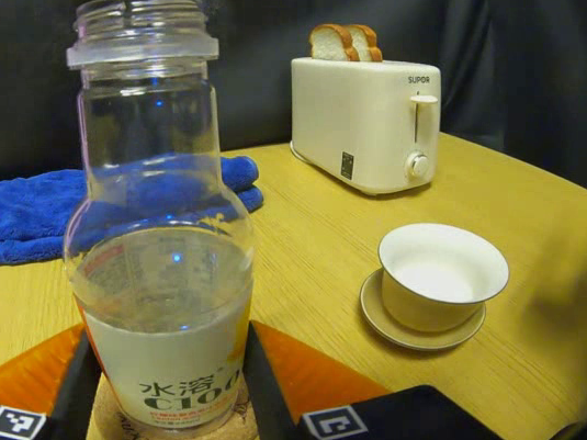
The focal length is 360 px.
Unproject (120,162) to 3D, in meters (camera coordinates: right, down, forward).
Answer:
(-0.041, -0.015, 0.076)

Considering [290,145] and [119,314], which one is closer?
[119,314]

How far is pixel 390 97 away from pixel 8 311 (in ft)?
1.292

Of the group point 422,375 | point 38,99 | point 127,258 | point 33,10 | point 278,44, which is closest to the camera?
point 127,258

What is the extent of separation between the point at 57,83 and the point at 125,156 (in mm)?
400

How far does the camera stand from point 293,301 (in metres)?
0.235

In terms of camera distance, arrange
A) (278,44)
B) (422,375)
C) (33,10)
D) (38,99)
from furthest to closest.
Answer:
(278,44), (38,99), (33,10), (422,375)

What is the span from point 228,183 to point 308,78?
7.92 inches

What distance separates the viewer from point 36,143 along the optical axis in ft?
1.186

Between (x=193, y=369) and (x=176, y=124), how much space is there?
0.082m

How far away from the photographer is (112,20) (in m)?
0.061

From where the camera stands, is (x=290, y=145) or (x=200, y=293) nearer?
(x=200, y=293)

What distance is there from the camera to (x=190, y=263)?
8.7 cm

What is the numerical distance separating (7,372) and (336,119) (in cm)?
38.7

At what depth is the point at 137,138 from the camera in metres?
0.074

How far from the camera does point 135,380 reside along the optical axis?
9.6 cm

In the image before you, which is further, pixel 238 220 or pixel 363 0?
pixel 363 0

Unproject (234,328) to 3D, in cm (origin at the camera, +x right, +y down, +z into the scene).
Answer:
(-1.6, 3.9, 10.5)

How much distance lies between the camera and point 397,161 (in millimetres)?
367

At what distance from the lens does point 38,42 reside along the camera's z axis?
11.37 inches

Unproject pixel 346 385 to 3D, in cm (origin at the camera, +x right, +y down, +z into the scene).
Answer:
(2.1, 5.8, 9.9)

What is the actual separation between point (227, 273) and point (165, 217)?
0.085ft

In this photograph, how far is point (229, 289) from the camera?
0.320ft
